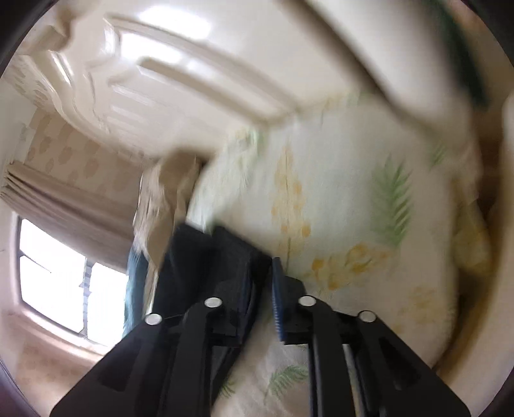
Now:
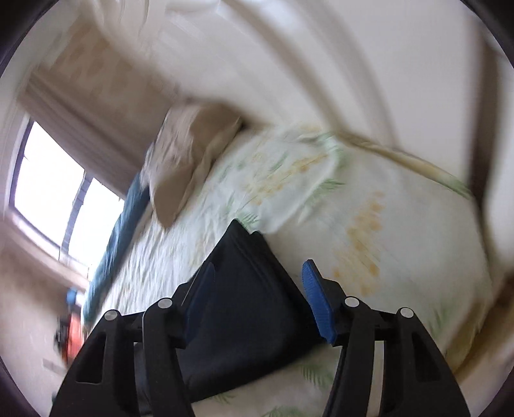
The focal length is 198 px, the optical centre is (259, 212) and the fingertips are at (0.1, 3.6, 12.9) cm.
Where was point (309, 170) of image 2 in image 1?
[243, 160]
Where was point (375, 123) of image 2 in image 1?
[272, 97]
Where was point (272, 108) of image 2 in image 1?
[218, 137]
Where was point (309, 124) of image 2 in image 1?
[239, 130]
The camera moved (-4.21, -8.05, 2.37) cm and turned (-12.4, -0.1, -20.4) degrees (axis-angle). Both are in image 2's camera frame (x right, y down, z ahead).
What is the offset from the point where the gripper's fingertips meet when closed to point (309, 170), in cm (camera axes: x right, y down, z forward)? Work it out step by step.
In image 1: (243, 160)
Lens distortion: small
Corrected for the turn = (243, 160) rotated by (12.4, 0.1, 20.4) degrees = (271, 109)
Parallax in y = 109 - 170 = -61 px
Pixels from centre = 109 - 212 = -103 px
Depth = (focal length * move down - pixels from centre * move ahead) / parallax = (198 * (-8.05) - (-103) * 2.37) / (-61) = (-1593.9 - (-244.11)) / (-61) = -1349.79 / (-61) = 22.1 cm
Right of the camera: about 5.8 cm
Down from the camera: about -4.9 cm
From the fingertips = (right, down, depth) - fingertips = (5.8, -4.9, 22.1) - (0.1, 3.6, 12.9) = (5.7, -8.5, 9.2) cm
Between the fingers? no
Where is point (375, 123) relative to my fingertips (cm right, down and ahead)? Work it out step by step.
In image 1: (272, 97)
Lens distortion: large, but it has little effect on this depth
Corrected for the turn = (272, 97) rotated by (12.4, 0.1, 20.4) degrees = (329, 46)
Parallax in y = 46 - 123 = -77 px
Pixels from centre = 46 - 212 = -166 px
Depth = (focal length * move down - pixels from centre * move ahead) / parallax = (198 * (-8.05) - (-166) * 2.37) / (-77) = (-1593.9 - (-393.42)) / (-77) = -1200.48 / (-77) = 15.6 cm
Right of the camera: about 11.5 cm
Down from the camera: about -8.8 cm
From the fingertips = (right, down, depth) - fingertips = (11.5, -8.8, 15.6) - (0.1, 3.6, 12.9) = (11.4, -12.4, 2.7) cm
Between the fingers? no
